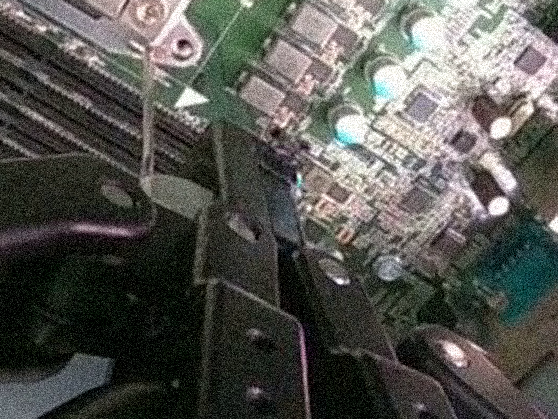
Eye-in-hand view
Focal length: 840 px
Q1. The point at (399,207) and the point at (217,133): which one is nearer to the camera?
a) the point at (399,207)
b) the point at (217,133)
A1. b) the point at (217,133)

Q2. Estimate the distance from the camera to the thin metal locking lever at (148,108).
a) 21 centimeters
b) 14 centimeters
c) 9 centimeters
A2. a) 21 centimeters

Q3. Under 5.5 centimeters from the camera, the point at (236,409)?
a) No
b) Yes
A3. a) No

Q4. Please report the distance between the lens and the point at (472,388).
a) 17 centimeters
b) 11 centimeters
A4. b) 11 centimeters

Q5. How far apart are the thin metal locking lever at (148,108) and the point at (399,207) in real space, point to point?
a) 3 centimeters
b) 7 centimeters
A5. b) 7 centimeters

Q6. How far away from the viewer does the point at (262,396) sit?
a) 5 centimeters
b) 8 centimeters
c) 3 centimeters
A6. b) 8 centimeters

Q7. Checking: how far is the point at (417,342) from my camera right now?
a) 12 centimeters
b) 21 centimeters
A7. a) 12 centimeters

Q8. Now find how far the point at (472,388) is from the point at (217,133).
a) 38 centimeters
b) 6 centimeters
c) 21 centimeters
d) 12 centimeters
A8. b) 6 centimeters

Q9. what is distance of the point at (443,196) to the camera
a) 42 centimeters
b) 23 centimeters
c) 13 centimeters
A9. b) 23 centimeters

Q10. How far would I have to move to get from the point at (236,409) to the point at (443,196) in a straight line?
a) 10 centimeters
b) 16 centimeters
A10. b) 16 centimeters

